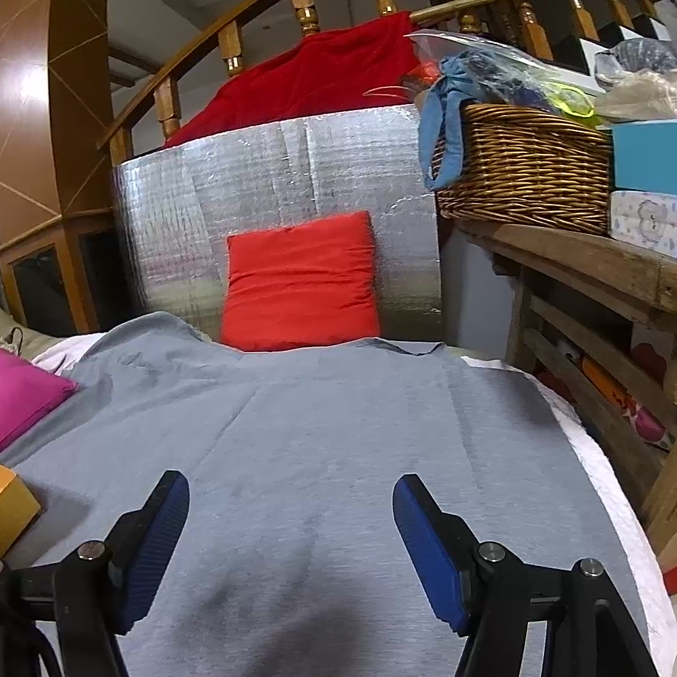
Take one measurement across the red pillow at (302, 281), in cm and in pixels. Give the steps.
Actual span ≈ 38.9 cm
Opposite edges: (228, 290), (374, 274)
Apparent span = √((374 - 228)² + (290 - 274)²) = 147 px
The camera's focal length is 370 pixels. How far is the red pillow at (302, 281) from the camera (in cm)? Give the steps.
Depth = focal length · actual span / apparent span = 370 · 38.9 / 147 = 97.9 cm
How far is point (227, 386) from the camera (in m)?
0.66
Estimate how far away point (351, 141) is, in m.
0.84
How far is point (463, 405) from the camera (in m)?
0.48
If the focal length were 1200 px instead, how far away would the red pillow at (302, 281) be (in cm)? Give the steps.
Depth = focal length · actual span / apparent span = 1200 · 38.9 / 147 = 317.6 cm
